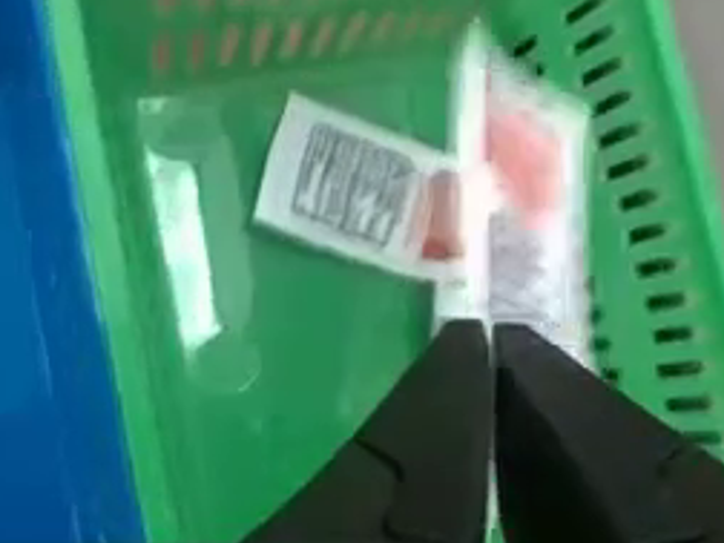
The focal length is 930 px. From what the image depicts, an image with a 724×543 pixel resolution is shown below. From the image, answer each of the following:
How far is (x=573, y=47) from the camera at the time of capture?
0.192 meters

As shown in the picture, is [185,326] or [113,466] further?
[185,326]

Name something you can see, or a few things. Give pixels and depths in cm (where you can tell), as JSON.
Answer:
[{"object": "green bin", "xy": [688, 225], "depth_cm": 17.7}, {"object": "white packet", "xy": [354, 188], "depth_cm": 20.8}, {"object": "narrow strip packet", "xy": [518, 211]}]

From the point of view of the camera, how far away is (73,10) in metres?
0.148

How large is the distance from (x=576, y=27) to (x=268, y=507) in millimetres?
118

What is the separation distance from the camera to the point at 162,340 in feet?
0.645

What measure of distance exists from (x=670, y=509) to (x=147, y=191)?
156 mm

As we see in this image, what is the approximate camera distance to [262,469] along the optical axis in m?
0.199

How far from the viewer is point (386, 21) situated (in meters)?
0.202

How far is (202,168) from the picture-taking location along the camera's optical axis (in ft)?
0.672

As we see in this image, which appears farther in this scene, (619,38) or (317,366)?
(317,366)

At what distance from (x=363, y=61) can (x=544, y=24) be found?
43mm

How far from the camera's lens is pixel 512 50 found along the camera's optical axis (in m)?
0.211

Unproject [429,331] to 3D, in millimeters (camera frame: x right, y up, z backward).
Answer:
(15, -13, -213)

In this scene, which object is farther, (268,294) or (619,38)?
(268,294)

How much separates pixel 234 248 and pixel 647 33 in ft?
0.318

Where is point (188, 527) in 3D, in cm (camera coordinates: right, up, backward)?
(-3.5, -5.1, -19.3)

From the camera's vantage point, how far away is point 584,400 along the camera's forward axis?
0.274 feet
